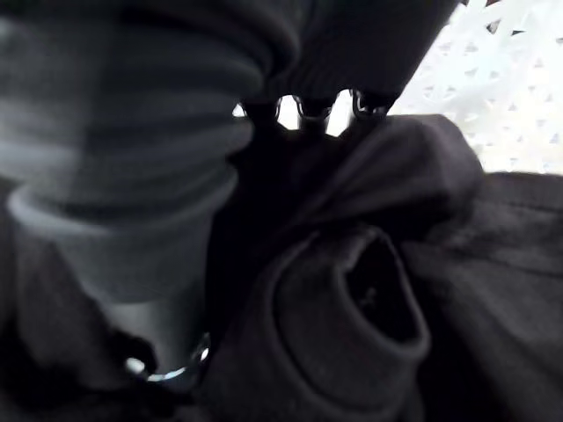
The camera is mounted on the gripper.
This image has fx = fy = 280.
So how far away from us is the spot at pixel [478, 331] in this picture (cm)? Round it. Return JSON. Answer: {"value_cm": 9}
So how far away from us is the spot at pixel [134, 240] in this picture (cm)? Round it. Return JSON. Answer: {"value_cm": 7}
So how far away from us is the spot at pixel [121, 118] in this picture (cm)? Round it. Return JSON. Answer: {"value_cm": 5}
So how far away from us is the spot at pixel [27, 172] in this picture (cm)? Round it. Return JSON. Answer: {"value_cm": 6}
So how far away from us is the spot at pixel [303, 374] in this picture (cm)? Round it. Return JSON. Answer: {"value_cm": 8}
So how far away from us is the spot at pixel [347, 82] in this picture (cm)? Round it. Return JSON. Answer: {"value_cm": 8}
